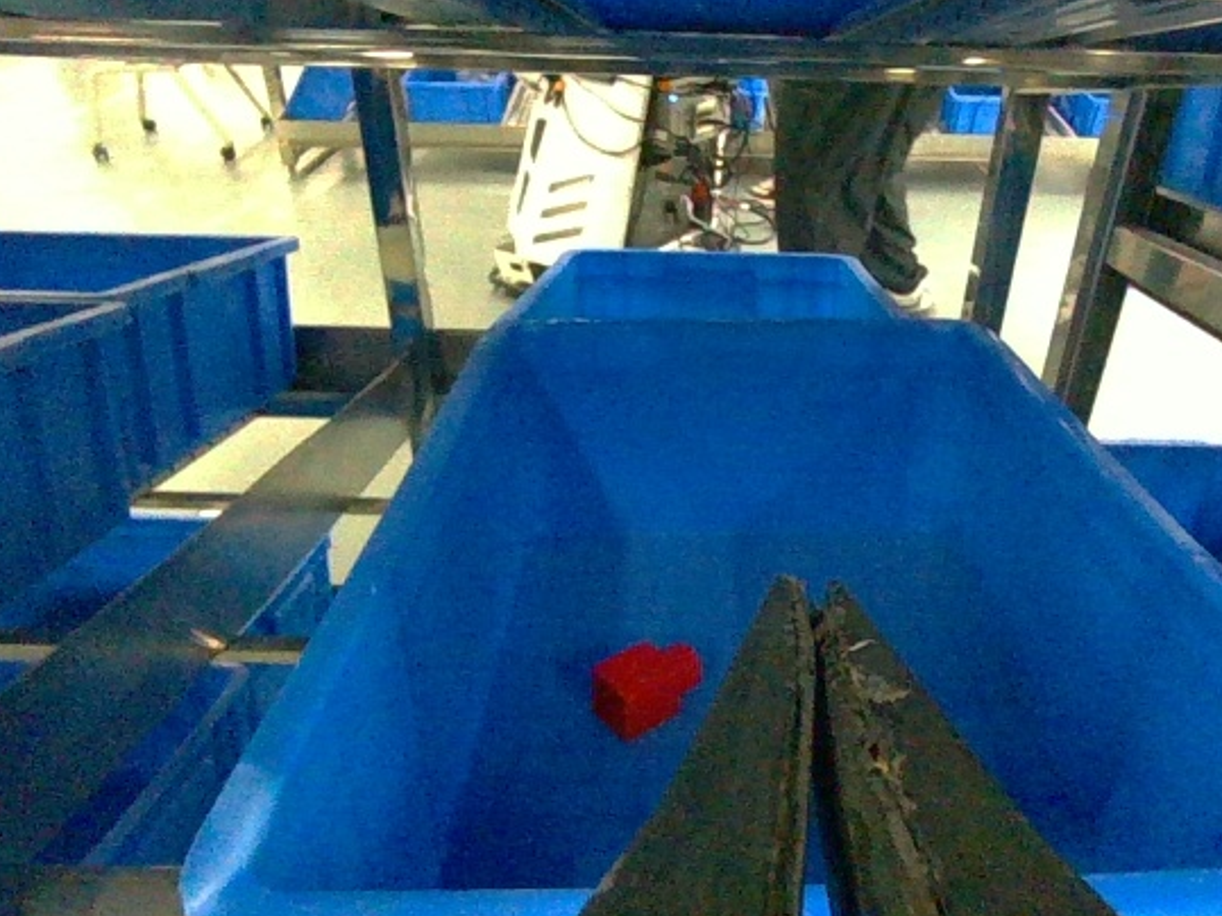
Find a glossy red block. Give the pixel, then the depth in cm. (647, 683), 48 cm
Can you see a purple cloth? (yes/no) No.
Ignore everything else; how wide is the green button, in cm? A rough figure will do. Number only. Not in view.
